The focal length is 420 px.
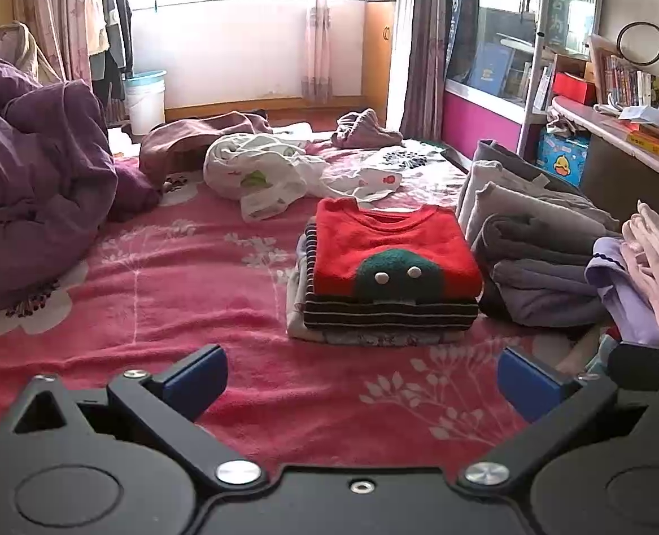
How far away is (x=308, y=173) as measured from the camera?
0.788 metres

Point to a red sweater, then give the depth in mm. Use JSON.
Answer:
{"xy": [388, 251], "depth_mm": 475}

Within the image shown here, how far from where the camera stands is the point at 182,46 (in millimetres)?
2812

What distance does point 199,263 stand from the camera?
63.1cm

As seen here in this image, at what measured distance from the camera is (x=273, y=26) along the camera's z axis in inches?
116.07

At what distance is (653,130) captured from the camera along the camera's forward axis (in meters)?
0.896

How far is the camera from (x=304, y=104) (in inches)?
133.34

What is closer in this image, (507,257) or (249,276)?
(507,257)

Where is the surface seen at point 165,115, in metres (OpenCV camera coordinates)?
(-1.345, -1.206, 3.067)

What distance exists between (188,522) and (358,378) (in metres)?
0.409

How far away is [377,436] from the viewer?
1.284ft

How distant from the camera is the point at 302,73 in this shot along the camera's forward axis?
10.593ft

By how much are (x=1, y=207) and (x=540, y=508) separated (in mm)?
742

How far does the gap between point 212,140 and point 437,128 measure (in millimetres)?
1621

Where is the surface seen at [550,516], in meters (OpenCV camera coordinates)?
(0.031, 0.037, 0.047)

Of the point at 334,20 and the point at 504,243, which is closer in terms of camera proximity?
the point at 504,243

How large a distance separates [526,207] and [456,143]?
1.713m

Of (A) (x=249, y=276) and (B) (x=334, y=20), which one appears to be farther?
(B) (x=334, y=20)
